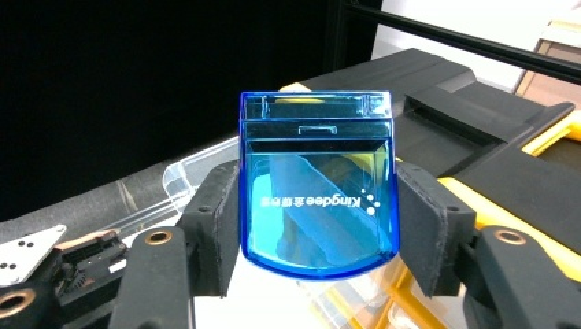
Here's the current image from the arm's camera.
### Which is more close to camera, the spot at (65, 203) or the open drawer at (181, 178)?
The open drawer at (181, 178)

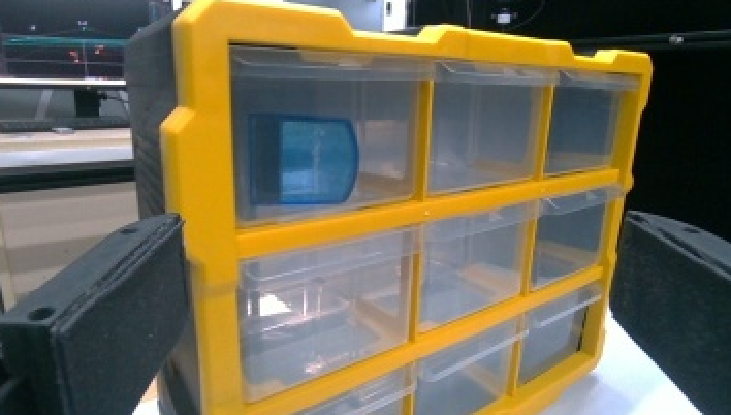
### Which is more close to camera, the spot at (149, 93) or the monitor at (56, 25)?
The spot at (149, 93)

